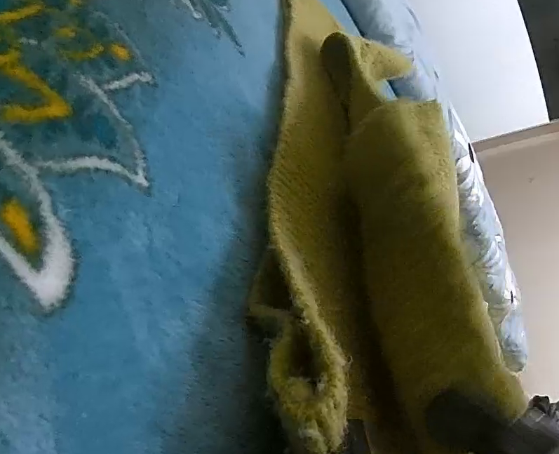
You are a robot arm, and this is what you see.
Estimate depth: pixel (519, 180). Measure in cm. 274.6
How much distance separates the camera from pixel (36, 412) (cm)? 7.1
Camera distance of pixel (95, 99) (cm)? 11.5
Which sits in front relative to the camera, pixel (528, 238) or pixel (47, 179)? pixel (47, 179)
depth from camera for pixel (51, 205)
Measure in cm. 9.3
